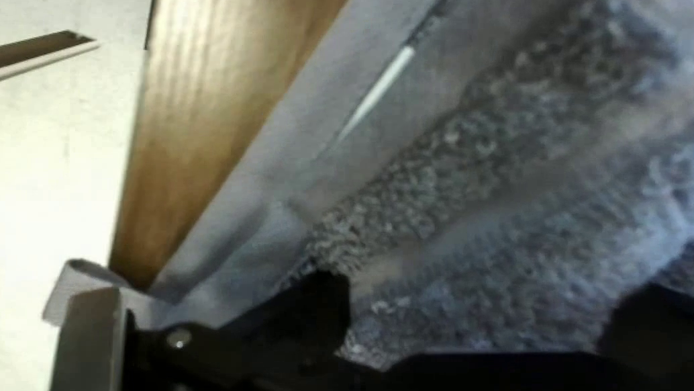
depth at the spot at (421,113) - 11.3 centimeters
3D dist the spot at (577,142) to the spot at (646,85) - 1.8 centimeters
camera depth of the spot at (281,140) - 11.6 centimeters
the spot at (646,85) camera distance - 10.2 centimeters
